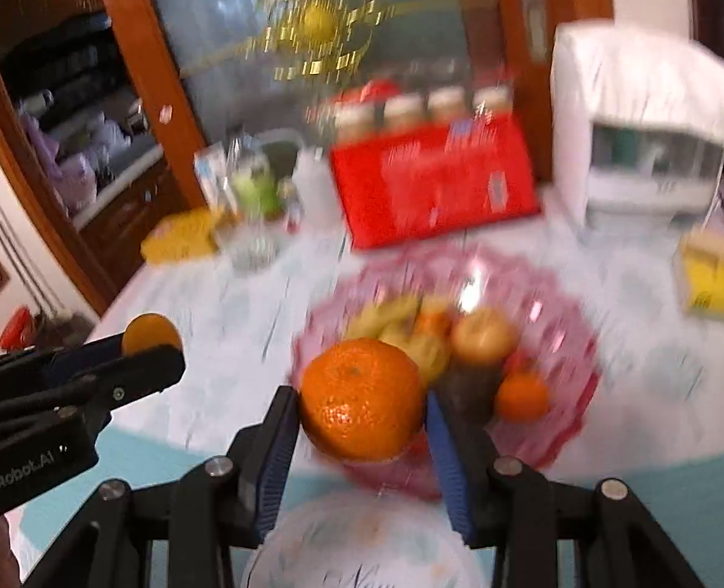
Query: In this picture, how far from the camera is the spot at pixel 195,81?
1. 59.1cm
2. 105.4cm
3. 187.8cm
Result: 1. 59.1cm
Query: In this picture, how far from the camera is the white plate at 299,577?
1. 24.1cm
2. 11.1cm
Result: 1. 24.1cm
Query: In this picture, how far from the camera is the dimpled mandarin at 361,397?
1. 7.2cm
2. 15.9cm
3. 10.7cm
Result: 3. 10.7cm
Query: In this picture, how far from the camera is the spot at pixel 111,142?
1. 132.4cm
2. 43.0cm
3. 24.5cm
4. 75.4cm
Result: 1. 132.4cm
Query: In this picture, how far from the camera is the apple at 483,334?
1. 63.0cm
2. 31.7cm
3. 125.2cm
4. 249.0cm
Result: 2. 31.7cm
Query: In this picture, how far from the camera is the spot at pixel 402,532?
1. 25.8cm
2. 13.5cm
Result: 1. 25.8cm
